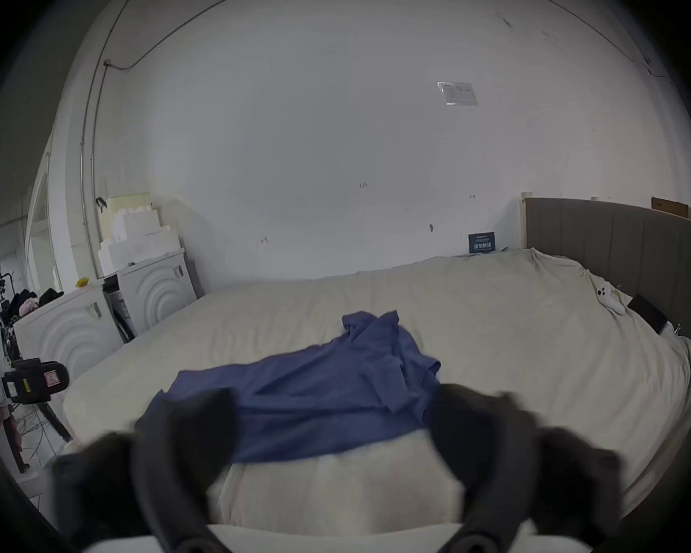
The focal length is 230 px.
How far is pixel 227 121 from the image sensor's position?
111.0cm

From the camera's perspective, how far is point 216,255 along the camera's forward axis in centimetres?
137.8

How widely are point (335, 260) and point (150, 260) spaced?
3.669 ft

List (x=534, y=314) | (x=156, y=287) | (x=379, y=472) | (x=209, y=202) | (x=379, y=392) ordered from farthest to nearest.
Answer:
(x=209, y=202) → (x=156, y=287) → (x=534, y=314) → (x=379, y=392) → (x=379, y=472)

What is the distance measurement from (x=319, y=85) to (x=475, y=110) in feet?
3.038

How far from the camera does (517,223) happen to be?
110.2cm

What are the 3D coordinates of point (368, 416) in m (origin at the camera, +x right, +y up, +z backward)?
(0.039, -0.225, -0.317)

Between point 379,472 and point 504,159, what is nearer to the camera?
point 379,472

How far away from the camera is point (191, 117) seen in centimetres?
110.1

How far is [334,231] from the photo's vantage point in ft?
4.111

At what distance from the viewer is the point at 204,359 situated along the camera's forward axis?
548 millimetres

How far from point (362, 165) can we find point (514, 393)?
3.899 feet

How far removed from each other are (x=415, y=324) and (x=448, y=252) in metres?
0.793

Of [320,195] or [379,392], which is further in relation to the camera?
[320,195]

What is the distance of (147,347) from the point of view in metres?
0.635

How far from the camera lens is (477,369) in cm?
37.5

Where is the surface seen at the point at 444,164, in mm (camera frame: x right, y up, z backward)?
(551, 621, -1079)

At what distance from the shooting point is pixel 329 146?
1.121 m

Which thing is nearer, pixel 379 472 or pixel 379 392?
pixel 379 472

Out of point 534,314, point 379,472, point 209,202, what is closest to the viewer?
point 379,472

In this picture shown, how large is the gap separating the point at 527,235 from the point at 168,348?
1796mm

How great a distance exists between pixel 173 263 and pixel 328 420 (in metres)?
1.411

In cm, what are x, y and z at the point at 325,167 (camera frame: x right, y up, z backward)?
(-10.6, 60.7, -115.8)
